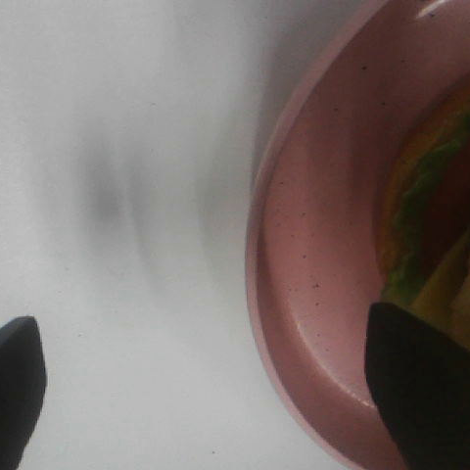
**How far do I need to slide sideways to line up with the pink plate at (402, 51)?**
right 0.066 metres

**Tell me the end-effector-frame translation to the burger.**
right 0.076 metres; up 0.013 metres; forward 0.037 metres

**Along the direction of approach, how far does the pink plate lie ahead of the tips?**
~0.061 metres

